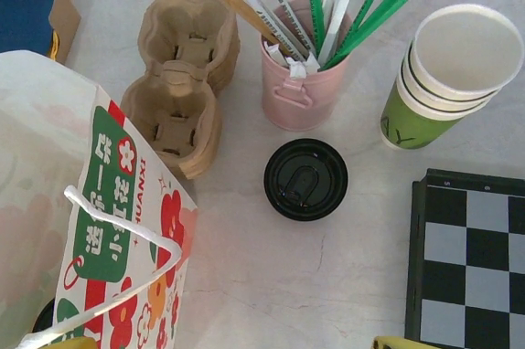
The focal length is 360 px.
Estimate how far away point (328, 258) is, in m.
0.41
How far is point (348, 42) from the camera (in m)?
0.34
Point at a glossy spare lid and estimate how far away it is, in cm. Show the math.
Position in the image: (305, 179)
Edge pixels: (263, 179), (348, 179)
Span in the image = 348 - 263 = 85 px
Physical span ≈ 9.0 cm
Depth = focal length · physical span / span in the image = 360 · 9.0 / 85 = 38.1 cm
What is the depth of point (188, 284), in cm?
41.9
